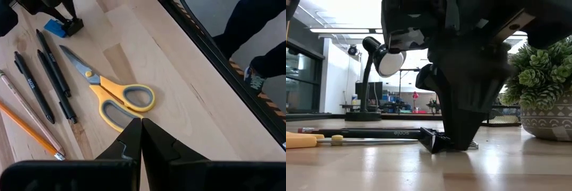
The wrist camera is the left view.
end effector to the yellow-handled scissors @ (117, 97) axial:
135 mm.
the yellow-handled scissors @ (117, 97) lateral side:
Left.
